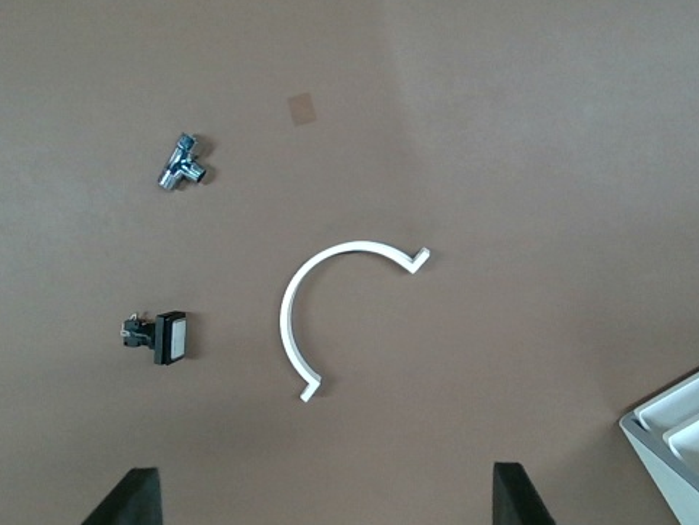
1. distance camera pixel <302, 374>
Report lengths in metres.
0.567 m
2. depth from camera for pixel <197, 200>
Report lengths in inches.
22.9 in
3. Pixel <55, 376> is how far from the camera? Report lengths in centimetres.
60.4 cm
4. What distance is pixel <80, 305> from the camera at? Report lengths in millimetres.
596 mm
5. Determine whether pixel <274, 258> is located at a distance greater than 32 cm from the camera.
yes
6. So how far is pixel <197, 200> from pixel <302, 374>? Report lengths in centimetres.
20.7 cm
